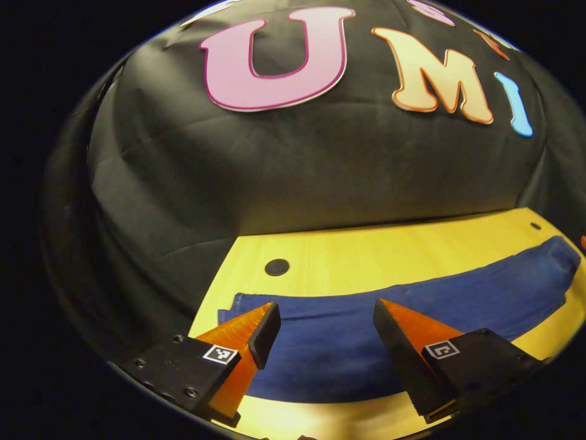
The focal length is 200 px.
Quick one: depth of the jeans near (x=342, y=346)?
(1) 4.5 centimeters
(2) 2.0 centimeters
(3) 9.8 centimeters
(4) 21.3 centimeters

4

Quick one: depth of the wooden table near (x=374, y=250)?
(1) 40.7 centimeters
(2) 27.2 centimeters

1

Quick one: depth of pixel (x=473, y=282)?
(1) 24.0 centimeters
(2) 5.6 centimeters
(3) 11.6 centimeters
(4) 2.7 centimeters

1

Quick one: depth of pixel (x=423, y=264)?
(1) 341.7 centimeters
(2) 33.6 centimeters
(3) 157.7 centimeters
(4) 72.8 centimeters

2

